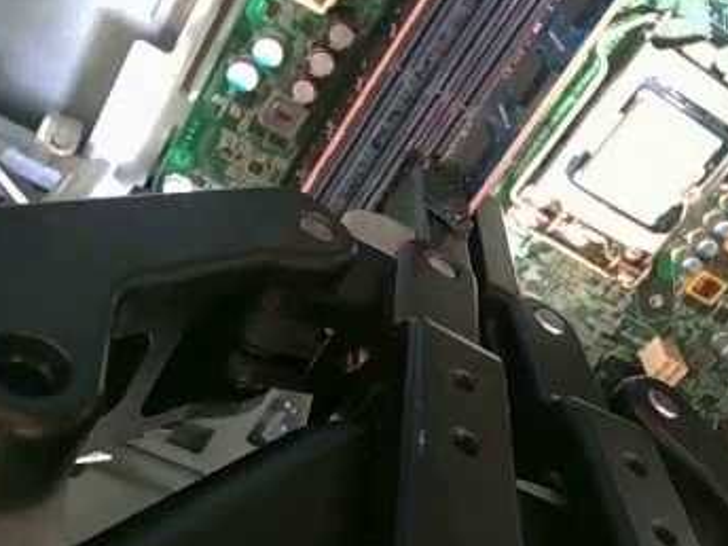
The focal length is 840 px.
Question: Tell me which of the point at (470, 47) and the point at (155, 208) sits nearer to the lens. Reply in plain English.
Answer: That's the point at (155, 208).

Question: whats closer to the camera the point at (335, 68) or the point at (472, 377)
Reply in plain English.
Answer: The point at (472, 377) sits closer.

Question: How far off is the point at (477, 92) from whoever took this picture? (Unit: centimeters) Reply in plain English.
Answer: Around 22.7 cm.

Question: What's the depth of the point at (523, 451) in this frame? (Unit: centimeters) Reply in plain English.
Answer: It's about 10.3 cm away.

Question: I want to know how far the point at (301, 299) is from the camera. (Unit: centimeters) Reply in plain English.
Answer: Estimated at 10.7 cm.

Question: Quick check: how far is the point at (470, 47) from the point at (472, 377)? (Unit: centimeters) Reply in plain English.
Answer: It comes to 14.5 cm.

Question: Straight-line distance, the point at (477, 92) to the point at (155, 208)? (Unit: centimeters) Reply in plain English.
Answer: About 14.5 cm, straight-line.

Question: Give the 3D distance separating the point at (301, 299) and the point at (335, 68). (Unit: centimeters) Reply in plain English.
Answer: That's roughly 13.0 cm.

